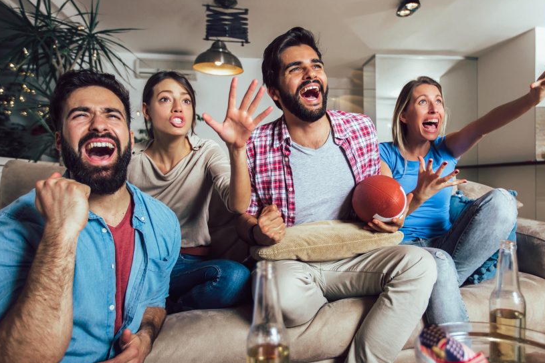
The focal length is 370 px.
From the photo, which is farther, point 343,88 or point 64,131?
point 343,88

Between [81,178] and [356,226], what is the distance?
3.27 feet

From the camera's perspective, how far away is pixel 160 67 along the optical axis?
20.0 ft

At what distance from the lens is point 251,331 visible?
2.06ft

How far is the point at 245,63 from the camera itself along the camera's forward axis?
20.3ft

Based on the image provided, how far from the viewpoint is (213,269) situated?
1483 millimetres

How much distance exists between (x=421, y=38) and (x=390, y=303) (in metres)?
4.86

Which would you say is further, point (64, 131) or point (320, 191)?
point (320, 191)

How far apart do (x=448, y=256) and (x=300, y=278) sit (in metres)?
0.60

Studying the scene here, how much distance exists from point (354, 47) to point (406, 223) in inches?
171

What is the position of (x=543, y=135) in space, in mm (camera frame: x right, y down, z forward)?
(3495, -591, 4535)

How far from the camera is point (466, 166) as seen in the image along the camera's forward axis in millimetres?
5740

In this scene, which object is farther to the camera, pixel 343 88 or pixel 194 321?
pixel 343 88

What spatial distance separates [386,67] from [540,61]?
2076 millimetres

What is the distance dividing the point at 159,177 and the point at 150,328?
0.86 meters

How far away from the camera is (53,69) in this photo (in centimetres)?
269

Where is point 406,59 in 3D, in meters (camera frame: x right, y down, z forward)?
(2.15, -1.97, 5.82)

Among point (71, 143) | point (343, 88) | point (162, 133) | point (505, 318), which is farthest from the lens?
point (343, 88)

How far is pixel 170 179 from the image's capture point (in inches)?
74.3

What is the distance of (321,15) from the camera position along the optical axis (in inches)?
176

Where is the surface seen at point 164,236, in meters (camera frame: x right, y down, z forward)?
(-0.39, 0.20, 1.37)

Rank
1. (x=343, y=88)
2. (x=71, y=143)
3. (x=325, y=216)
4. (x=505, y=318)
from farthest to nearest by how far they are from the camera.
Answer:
1. (x=343, y=88)
2. (x=325, y=216)
3. (x=71, y=143)
4. (x=505, y=318)

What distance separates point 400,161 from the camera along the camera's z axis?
1957 mm
